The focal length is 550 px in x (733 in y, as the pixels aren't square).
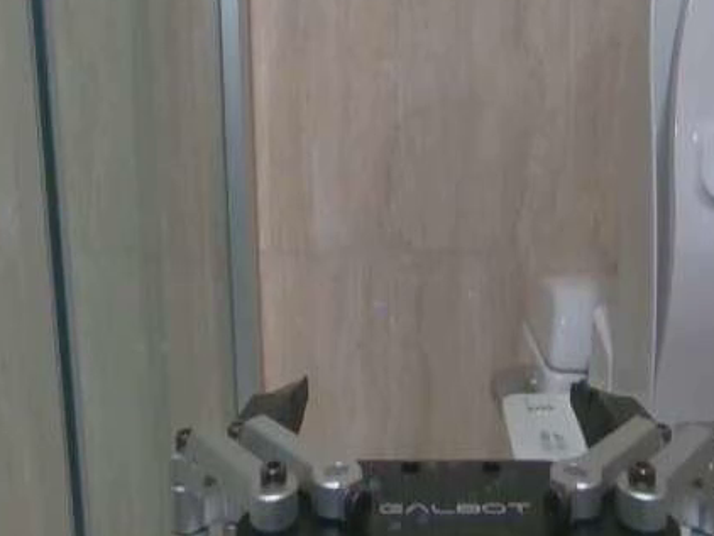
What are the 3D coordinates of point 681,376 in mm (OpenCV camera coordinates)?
(253, 64, 406)

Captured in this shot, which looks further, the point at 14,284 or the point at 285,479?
the point at 14,284

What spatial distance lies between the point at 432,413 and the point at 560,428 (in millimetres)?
287

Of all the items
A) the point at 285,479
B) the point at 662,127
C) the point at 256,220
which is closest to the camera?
the point at 285,479

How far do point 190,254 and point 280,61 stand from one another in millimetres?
225

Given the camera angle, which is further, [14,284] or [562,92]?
[14,284]

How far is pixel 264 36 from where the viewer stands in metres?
0.751

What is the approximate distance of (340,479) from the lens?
14.2cm

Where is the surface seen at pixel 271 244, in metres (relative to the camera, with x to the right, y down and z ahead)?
(-0.116, -0.026, 0.781)

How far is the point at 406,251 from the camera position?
76.4 cm

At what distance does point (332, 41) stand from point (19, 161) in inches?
16.98

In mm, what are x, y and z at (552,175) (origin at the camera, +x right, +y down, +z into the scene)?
(271, -97, 731)

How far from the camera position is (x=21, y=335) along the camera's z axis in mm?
788

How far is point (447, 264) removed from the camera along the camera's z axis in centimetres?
76.1

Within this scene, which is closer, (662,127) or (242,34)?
(662,127)

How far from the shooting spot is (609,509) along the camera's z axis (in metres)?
0.131

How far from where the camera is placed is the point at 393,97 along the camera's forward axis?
29.04 inches

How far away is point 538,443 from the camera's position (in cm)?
50.7

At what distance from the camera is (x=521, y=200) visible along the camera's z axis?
740mm

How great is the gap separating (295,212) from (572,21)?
425 millimetres

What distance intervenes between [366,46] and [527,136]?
23.7 cm

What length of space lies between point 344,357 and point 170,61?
0.367 m

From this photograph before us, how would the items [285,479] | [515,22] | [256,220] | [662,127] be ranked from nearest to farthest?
[285,479]
[662,127]
[515,22]
[256,220]
